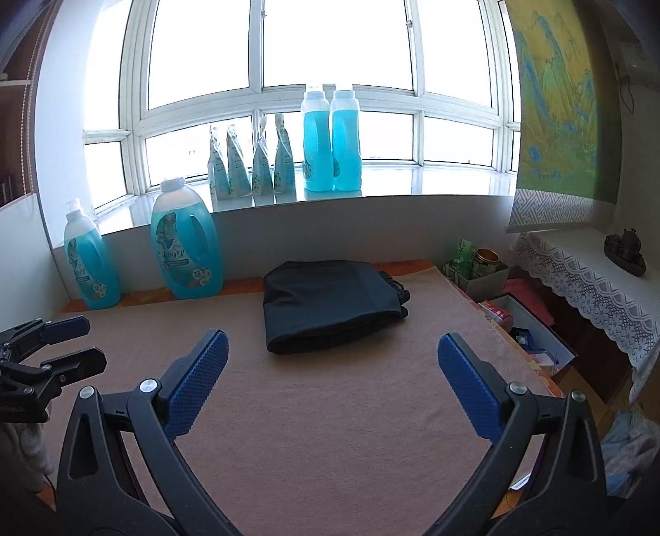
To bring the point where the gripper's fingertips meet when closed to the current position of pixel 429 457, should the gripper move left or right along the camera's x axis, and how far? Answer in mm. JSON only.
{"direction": "right", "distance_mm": 115}

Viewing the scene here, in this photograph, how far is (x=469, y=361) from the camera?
0.080 m

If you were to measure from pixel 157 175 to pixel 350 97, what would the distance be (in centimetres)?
114.4

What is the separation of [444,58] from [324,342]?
5.661 feet

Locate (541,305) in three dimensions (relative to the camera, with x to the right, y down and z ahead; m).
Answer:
(0.731, 0.159, 0.651)

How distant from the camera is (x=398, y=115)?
124.7cm

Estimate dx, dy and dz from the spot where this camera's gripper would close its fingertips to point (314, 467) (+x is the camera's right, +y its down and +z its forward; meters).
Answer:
(-0.020, 0.199, 0.088)

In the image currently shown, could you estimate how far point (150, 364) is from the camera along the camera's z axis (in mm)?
342

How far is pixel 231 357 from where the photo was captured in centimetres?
37.8

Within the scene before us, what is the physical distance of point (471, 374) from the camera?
75 millimetres

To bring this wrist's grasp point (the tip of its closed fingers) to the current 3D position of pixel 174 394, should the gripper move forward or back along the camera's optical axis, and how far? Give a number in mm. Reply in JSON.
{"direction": "back", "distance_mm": 68}

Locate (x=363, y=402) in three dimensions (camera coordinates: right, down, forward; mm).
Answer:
(43, 193, 303)

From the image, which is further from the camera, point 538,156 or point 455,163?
point 455,163

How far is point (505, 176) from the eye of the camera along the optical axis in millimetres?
1230

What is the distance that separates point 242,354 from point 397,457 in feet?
0.950

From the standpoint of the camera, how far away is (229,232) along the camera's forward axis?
568mm

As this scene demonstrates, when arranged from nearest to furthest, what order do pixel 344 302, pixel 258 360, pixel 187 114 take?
pixel 258 360
pixel 344 302
pixel 187 114

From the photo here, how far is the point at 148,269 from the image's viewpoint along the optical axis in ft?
1.832

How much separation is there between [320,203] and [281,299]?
24.1cm

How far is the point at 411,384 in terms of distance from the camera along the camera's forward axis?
0.326 metres

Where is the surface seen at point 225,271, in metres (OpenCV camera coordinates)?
(-0.271, 0.030, 0.609)

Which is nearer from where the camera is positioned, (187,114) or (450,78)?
(187,114)

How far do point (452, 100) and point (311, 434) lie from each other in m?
1.716

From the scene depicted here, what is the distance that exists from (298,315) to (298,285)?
103mm

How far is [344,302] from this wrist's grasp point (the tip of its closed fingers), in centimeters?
31.6

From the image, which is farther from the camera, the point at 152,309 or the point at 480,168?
the point at 480,168

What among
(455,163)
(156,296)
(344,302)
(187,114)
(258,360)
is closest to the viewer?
(258,360)
